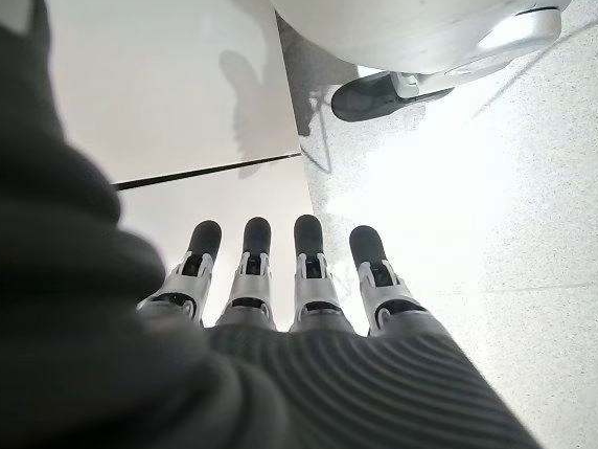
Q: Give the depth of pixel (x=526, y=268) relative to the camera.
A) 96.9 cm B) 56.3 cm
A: B)
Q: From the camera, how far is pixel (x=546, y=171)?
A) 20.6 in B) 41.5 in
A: A)
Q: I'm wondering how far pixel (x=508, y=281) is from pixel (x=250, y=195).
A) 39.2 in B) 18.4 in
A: B)
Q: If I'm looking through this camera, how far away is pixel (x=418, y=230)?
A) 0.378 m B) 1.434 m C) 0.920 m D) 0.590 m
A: D)
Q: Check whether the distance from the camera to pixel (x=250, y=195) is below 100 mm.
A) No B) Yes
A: A)
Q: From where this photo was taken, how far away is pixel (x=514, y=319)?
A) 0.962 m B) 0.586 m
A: B)
